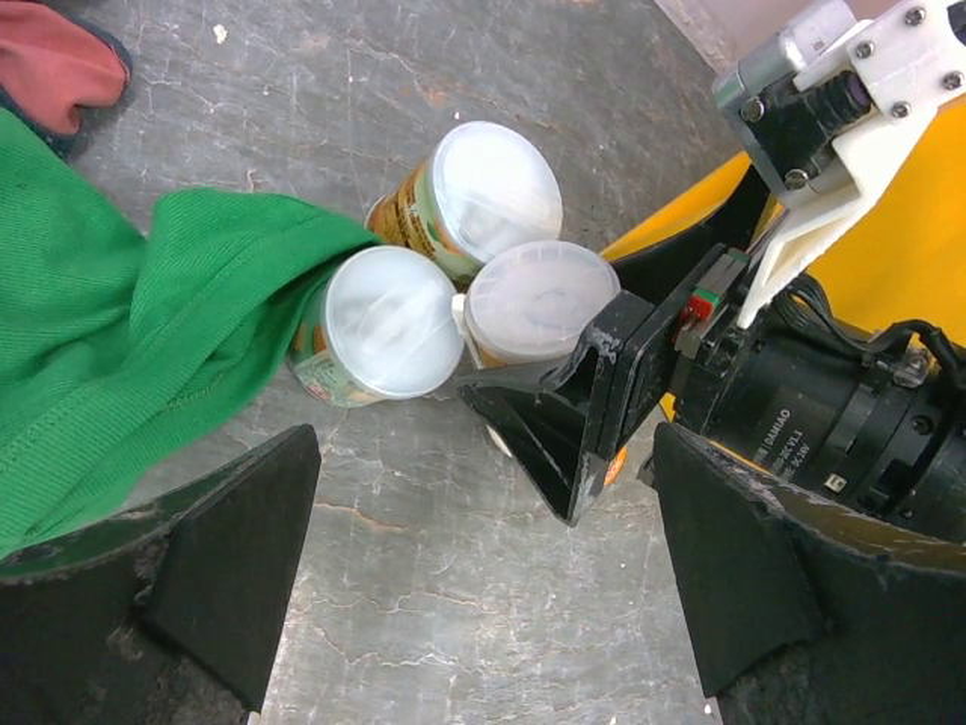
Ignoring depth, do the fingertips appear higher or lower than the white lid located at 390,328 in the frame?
lower
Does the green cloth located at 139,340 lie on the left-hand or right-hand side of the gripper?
left
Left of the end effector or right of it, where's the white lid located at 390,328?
left
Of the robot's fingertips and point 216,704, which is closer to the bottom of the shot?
point 216,704
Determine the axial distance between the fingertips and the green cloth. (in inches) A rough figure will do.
3
